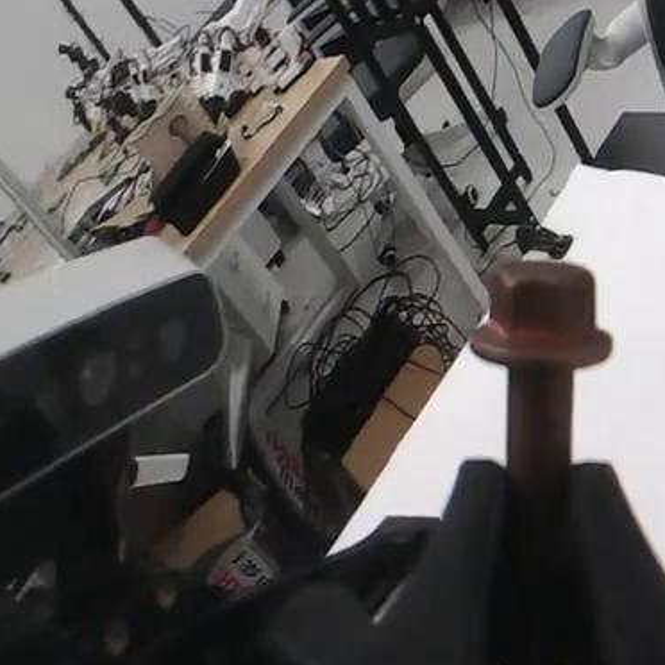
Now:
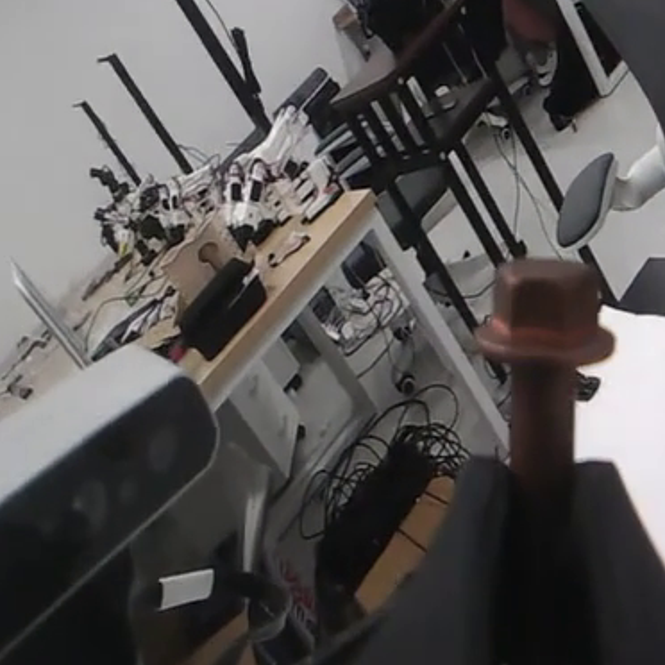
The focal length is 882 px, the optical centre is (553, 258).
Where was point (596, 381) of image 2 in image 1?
[569, 240]
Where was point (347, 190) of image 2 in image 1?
[320, 57]
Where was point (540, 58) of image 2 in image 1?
out of view
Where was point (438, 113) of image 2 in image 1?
out of view
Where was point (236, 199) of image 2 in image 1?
[206, 70]
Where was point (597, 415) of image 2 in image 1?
hidden
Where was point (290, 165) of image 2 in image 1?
[260, 32]
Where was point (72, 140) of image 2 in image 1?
[38, 19]
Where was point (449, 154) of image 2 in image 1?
[424, 18]
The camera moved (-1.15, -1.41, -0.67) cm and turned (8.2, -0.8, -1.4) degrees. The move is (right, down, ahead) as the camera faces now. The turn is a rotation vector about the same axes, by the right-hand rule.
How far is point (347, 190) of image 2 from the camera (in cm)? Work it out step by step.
In image 1: (320, 57)
Lens distortion: small
Corrected for the turn = (320, 57) rotated by (-8.2, 0.8, 1.4) degrees = (341, 182)
Disparity in y = 182 - 190 = -8 px, too small to triangulate
Estimated depth ≈ 191.1 cm
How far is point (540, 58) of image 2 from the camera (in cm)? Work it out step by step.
In image 1: out of view, so can't triangulate
Estimated depth ≈ 381.4 cm
